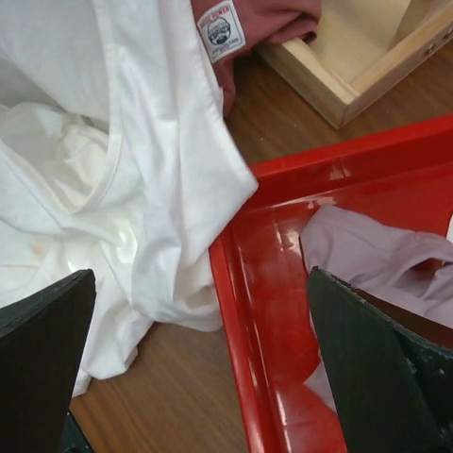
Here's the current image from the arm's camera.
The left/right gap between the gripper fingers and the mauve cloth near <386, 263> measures 6.3 in to the right.
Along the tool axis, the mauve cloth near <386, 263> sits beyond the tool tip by 4.1 in.
